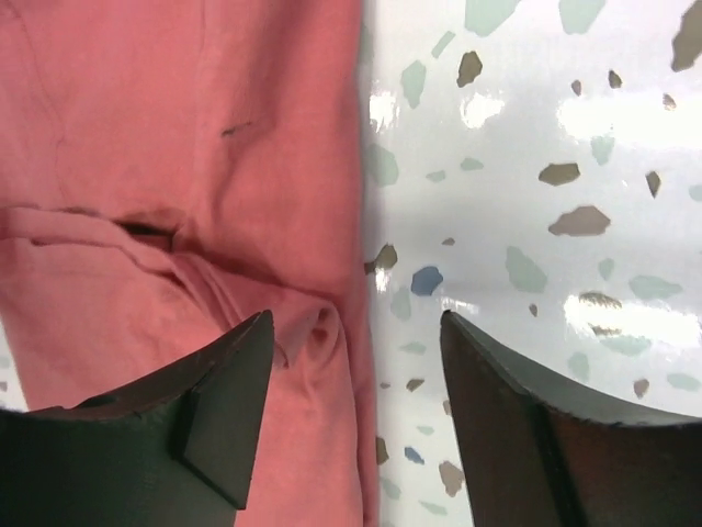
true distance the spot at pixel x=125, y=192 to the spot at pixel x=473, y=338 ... 7.6 in
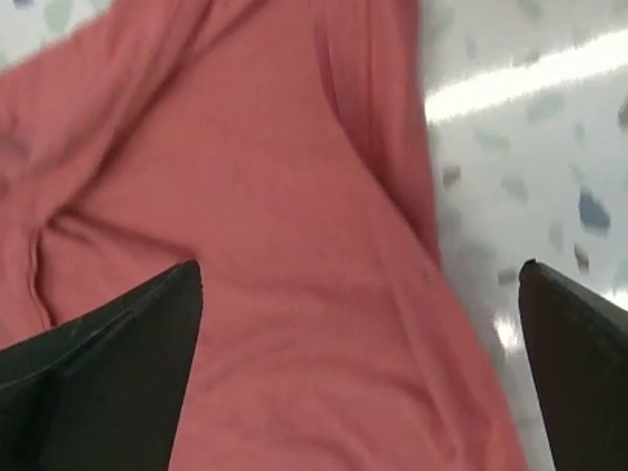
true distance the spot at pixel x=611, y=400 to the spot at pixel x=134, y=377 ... 3.2 in
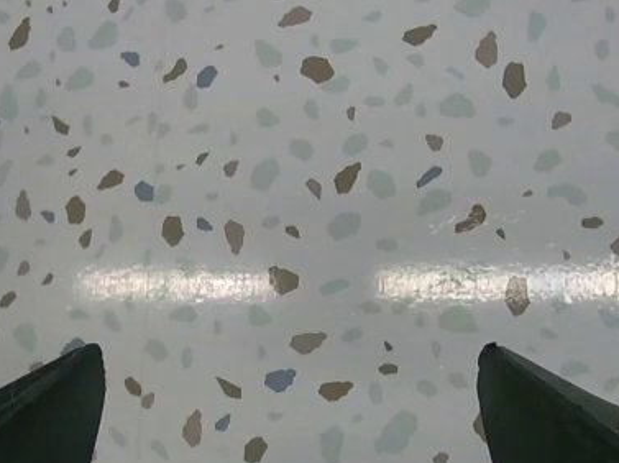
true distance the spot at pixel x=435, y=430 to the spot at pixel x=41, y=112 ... 12.8 in
